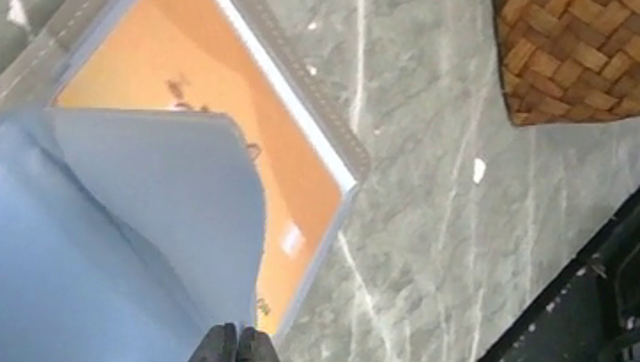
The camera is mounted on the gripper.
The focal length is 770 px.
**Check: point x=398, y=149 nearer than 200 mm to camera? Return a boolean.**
false

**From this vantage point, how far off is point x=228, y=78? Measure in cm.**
About 20.6 cm from the camera.

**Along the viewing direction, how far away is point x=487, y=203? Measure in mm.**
Depth: 315 mm.

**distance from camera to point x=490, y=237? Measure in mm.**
Looks like 317 mm.

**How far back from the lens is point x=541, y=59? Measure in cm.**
I'd say 30.8 cm.

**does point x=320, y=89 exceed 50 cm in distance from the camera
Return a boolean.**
false

